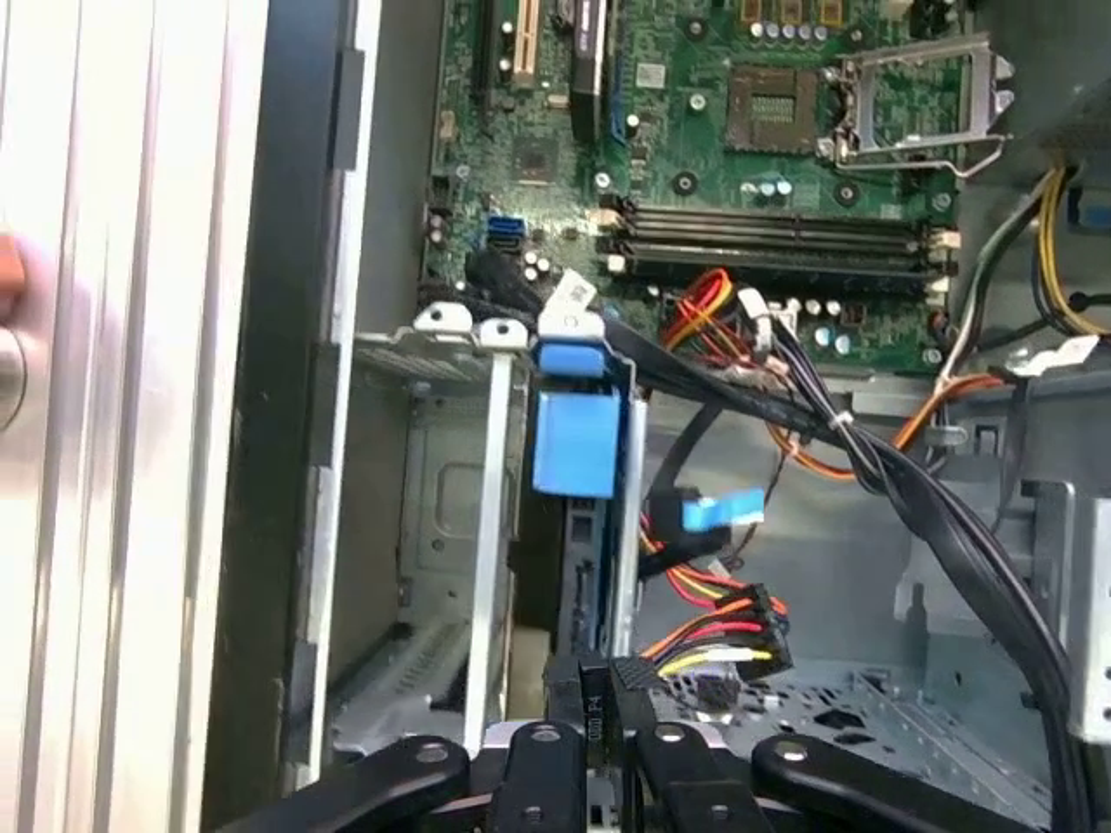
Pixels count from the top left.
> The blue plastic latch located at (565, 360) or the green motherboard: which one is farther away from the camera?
The green motherboard.
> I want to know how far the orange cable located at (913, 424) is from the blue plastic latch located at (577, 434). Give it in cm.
19.0 centimetres.
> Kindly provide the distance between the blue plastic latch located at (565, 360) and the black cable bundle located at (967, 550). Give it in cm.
14.1 centimetres.
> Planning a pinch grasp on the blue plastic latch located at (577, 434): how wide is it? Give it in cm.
2.1 centimetres.
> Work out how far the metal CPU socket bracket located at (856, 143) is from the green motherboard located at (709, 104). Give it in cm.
7.0 centimetres.
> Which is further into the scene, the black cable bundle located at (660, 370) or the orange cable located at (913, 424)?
The orange cable.
